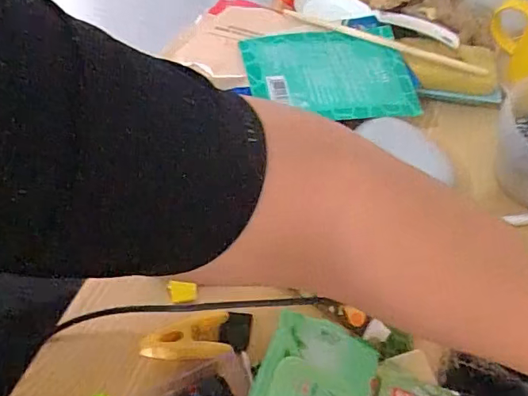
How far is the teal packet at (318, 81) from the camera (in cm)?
49.6
